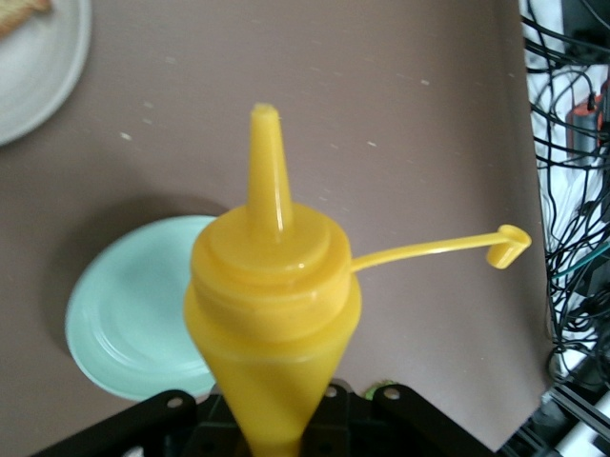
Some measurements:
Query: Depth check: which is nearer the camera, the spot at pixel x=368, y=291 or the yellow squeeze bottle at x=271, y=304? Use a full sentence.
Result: Of the spot at pixel x=368, y=291 and the yellow squeeze bottle at x=271, y=304, the camera is closer to the yellow squeeze bottle at x=271, y=304.
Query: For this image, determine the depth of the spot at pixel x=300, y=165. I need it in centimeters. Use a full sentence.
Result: From where the picture was taken, the spot at pixel x=300, y=165 is about 36.4 cm away.
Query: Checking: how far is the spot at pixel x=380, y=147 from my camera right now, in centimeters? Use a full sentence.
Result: The spot at pixel x=380, y=147 has a depth from the camera of 40.1 cm.
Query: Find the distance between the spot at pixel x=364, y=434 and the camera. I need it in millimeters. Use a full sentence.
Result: The spot at pixel x=364, y=434 lies at roughly 102 mm from the camera.
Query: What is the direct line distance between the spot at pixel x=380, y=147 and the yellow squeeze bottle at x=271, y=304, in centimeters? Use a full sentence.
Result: The spot at pixel x=380, y=147 and the yellow squeeze bottle at x=271, y=304 sit about 34.2 cm from each other.
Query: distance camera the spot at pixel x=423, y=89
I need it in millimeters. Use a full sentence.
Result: The spot at pixel x=423, y=89 is at a depth of 398 mm.
